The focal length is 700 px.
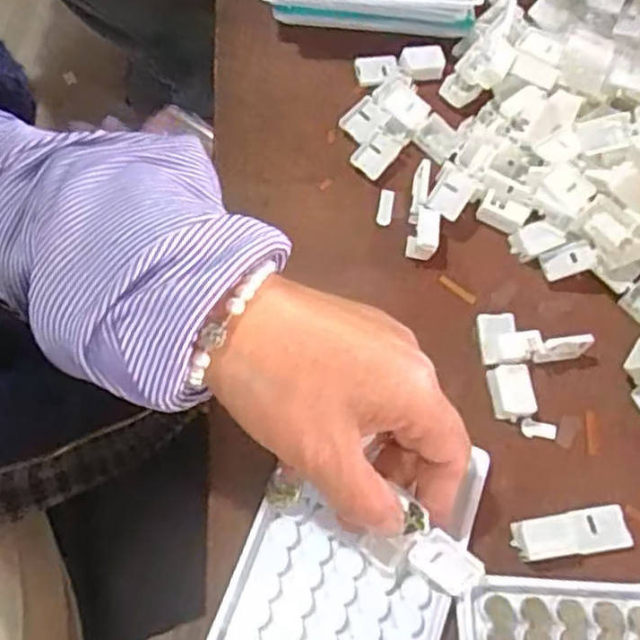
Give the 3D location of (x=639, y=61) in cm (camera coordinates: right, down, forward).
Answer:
(17.1, -14.1, 37.5)

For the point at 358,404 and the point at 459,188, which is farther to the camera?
the point at 459,188

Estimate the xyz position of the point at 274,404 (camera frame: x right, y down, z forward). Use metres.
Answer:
(-0.017, 0.030, 0.262)

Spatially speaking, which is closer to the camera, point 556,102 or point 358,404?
point 358,404

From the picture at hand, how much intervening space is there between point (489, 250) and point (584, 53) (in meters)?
0.12

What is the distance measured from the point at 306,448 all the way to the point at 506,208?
0.20 meters

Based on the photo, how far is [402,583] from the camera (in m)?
0.33

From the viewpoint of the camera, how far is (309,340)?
26.2 cm

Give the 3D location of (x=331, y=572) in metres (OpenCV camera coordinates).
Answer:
(0.004, 0.112, 0.330)

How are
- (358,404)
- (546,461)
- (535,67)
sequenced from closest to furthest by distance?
(358,404) < (546,461) < (535,67)

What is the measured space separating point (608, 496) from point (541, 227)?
0.14 m

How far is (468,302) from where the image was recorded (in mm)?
387

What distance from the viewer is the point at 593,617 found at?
331mm

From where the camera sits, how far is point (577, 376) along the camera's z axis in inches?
15.08

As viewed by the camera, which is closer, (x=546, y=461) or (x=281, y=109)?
(x=546, y=461)

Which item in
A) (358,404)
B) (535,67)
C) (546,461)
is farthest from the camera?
(535,67)

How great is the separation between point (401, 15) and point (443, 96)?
0.06 metres

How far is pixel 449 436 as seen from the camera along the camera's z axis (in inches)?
11.43

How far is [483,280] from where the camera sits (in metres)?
0.39

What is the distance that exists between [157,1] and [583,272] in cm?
58.0

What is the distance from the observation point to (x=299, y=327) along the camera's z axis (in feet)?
0.87

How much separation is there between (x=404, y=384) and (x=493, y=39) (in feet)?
0.86

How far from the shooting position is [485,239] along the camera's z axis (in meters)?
0.40
